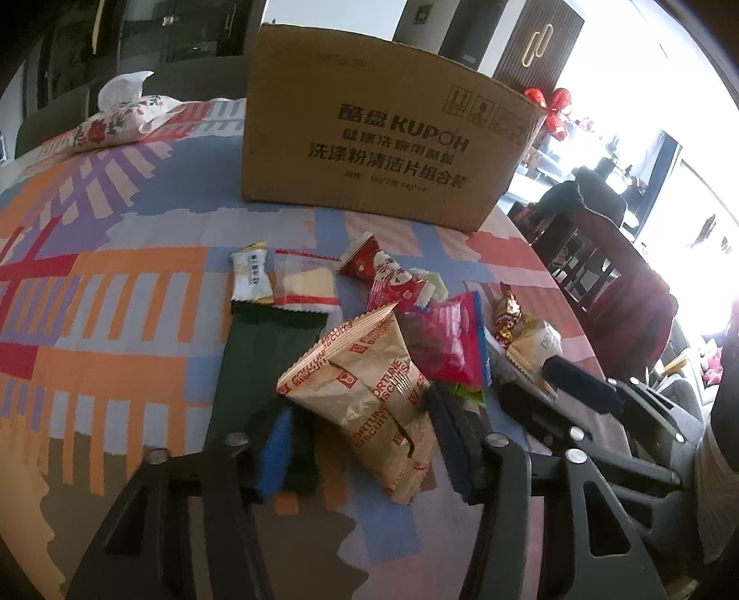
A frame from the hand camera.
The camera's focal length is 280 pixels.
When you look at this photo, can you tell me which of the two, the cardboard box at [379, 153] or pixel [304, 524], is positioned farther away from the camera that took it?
The cardboard box at [379, 153]
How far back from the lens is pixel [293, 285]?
Roughly 16.0 centimeters
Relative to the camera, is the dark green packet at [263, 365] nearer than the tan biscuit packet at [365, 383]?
No
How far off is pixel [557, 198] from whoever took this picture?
Roughly 43.0 centimeters
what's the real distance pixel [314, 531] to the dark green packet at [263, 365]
Roughly 8.2 centimeters
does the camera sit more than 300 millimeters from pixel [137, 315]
No
